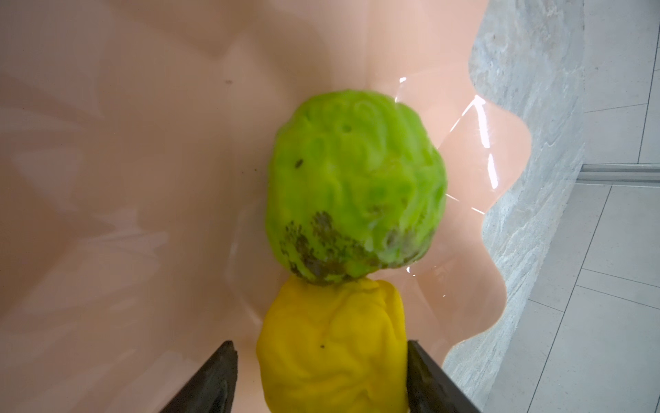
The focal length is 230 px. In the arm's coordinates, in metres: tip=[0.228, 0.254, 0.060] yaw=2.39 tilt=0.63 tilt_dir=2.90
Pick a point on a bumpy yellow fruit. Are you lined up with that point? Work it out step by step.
Bumpy yellow fruit: at (332, 343)
Where the gripper would land if lowered vertically: (315, 355)
Error right in the picture ~ -0.004 m
Error up in the picture ~ 0.016 m
Picture right, in the arm's axes = (cos(yaw), sin(yaw)) = (cos(2.39), sin(2.39)) = (-0.731, 0.683)
Picture up, in the arm's axes = (-sin(yaw), cos(yaw)) = (-0.683, -0.731)
Move = error right * picture right + error up * picture up = -0.004 * (-0.731, 0.683) + 0.016 * (-0.683, -0.731) = (-0.008, -0.014) m
New position = tip + move = (0.228, 0.254) + (-0.008, -0.014) = (0.220, 0.240) m
Length of the move = sqrt((-0.008)**2 + (-0.014)**2) = 0.016 m
Lined up (within 0.02 m)? 0.016 < 0.02, so yes
